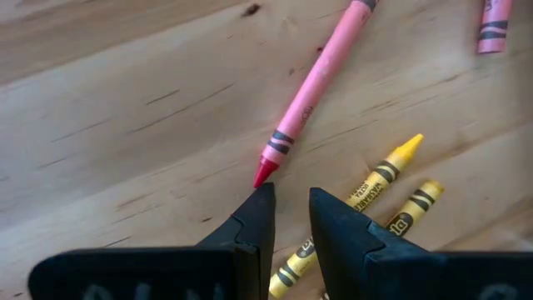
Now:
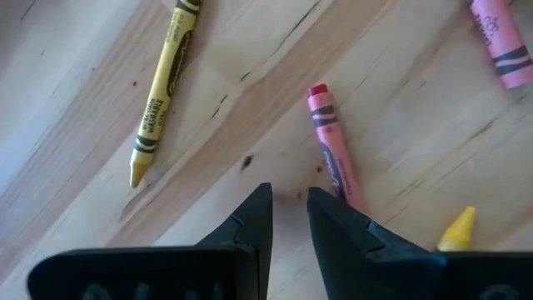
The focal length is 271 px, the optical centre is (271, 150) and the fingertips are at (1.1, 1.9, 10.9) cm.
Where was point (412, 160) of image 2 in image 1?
[397, 81]
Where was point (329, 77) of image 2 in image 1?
out of view
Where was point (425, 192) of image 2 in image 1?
[393, 112]
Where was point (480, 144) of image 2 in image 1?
[443, 90]
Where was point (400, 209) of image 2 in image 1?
[369, 121]
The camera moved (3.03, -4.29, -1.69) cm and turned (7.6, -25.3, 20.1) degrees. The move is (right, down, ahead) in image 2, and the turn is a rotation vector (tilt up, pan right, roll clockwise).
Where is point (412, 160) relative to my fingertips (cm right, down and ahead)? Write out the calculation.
Match in image 1: (397, 81)
Lens distortion: small
Without the rotation = (397, 81) rotated by (-7.6, 25.3, -20.1) degrees = (539, 24)
Shift in y = 24 − 160 = -136 px
Pixels from centre = 24 − 150 = -126 px
Depth = (focal length × move down − pixels from centre × move ahead) ÷ shift = (271 × (-4.29) − (-126) × (-1.69)) ÷ (-136) = (-1162.59 − 212.94) ÷ (-136) = -1375.53 ÷ (-136) = 10.1 cm
Right of the camera = (x − centre x) × depth ÷ focal length = (412 − 271) × 10.1 ÷ 271 = 5.3 cm
Down from the camera = (y − centre y) × depth ÷ focal length = (160 − 150) × 10.1 ÷ 271 = 0.4 cm
From the fingertips = (right, down, depth) − fingertips = (5.3, 0.4, 10.1) − (1.1, 1.9, 10.9) = (4.2, -1.5, -0.8) cm
Is that point where the fingertips would close? maybe
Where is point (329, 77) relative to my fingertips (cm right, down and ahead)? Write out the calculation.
Match in image 1: out of view, so can't triangulate
Depth ≈ 10.3 cm
Right of the camera = (x − centre x) × depth ÷ focal length = (329 − 271) × 10.3 ÷ 271 = 2.2 cm
Down from the camera = (y − centre y) × depth ÷ focal length = (77 − 150) × 10.3 ÷ 271 = -2.8 cm
From the fingertips = (right, down, depth) − fingertips = (2.2, -2.8, 10.3) − (1.1, 1.9, 10.9) = (1.1, -4.7, -0.6) cm
Is that point where the fingertips would close? no
